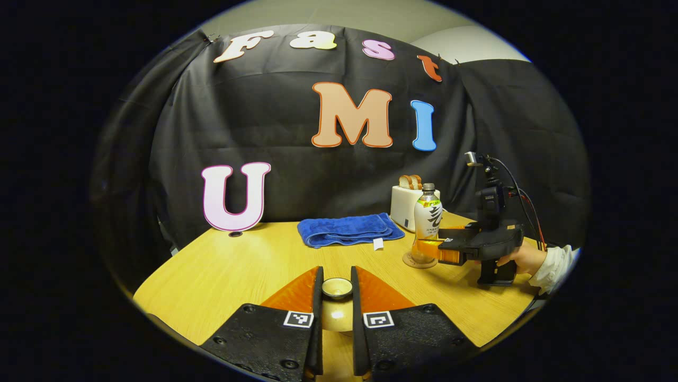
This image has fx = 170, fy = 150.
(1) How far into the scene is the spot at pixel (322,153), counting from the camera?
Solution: 67.6 cm
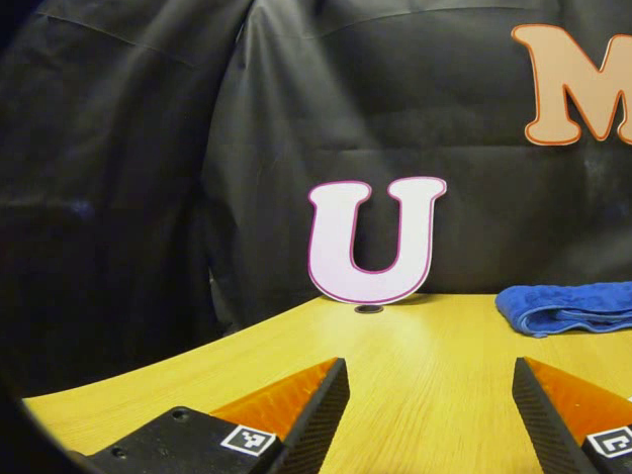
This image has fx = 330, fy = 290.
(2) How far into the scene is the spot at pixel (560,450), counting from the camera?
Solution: 5.5 cm
